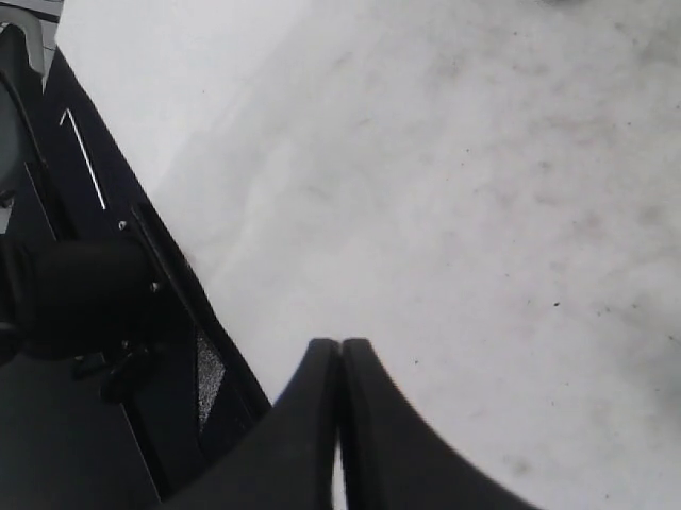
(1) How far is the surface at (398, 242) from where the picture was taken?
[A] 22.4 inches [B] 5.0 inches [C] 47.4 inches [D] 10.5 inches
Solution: [D] 10.5 inches
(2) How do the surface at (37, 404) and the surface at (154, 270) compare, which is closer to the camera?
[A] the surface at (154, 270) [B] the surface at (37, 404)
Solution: [A] the surface at (154, 270)
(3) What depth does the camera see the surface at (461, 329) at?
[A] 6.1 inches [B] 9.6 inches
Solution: [B] 9.6 inches
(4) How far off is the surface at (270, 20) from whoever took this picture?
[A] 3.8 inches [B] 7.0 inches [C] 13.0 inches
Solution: [C] 13.0 inches
